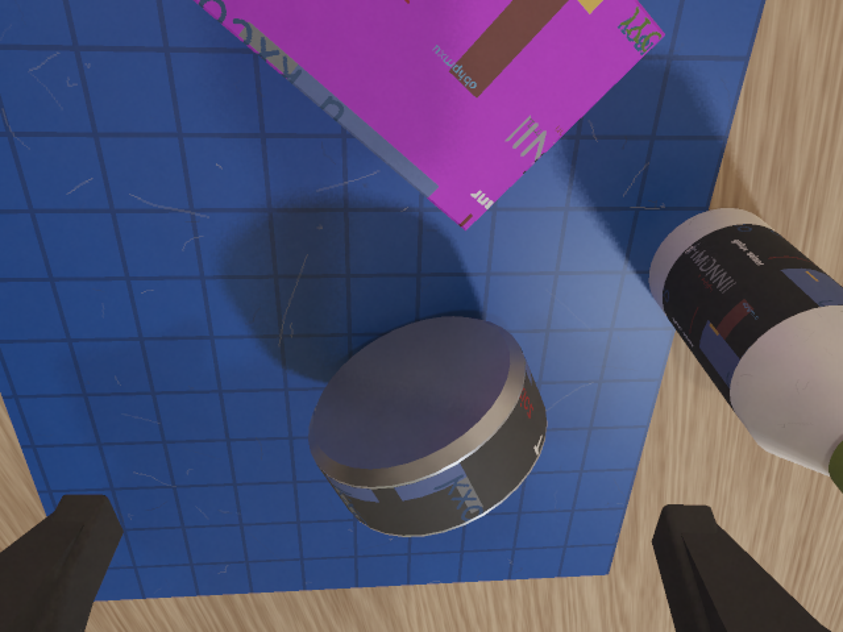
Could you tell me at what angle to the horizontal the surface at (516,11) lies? Approx. 0 degrees.
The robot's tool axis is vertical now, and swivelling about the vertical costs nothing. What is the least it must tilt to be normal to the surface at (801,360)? Approx. 62 degrees.
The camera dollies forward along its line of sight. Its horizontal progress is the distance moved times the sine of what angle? Approx. 33 degrees.
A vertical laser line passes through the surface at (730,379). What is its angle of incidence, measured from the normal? Approx. 89 degrees.
